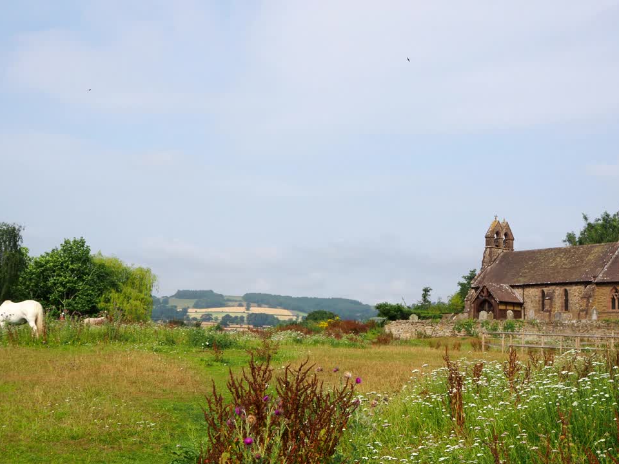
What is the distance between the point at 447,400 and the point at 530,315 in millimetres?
48678

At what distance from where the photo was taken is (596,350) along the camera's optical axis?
1176 cm

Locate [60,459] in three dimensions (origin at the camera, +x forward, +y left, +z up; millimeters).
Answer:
(7775, 3153, -2883)

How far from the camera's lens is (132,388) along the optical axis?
1240cm

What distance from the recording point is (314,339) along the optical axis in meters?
28.3

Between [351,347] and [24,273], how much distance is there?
3125cm

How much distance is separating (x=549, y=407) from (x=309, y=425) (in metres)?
4.01

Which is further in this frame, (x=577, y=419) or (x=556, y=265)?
(x=556, y=265)

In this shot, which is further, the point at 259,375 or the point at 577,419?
the point at 577,419

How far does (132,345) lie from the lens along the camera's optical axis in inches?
809

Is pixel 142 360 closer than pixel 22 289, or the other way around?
pixel 142 360

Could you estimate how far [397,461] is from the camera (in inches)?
280

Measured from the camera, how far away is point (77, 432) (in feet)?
29.1

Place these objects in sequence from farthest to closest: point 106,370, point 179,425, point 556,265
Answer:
point 556,265, point 106,370, point 179,425

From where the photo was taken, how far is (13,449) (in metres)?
8.06

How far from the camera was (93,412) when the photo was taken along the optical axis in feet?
32.9

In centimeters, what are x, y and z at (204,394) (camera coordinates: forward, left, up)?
(1241, 212, -328)

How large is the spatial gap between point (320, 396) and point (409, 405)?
12.3 feet

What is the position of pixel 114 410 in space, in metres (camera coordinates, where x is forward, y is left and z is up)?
(10.23, 3.25, -2.99)

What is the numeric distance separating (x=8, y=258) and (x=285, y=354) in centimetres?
3474

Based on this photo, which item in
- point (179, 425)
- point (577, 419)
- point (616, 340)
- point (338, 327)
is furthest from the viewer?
point (338, 327)

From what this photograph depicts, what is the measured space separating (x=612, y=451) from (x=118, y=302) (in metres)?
52.3

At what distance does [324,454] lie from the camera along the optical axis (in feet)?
18.5
